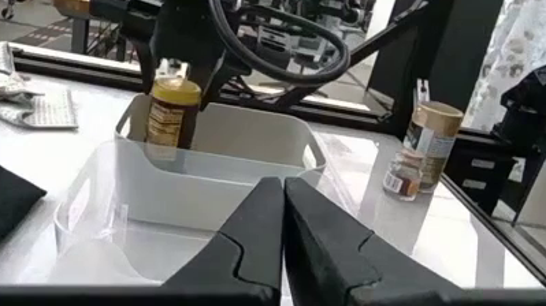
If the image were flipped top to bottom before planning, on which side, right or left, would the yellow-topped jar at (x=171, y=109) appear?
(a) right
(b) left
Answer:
b
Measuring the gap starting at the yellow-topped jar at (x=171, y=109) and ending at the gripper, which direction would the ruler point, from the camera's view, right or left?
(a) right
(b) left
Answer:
a
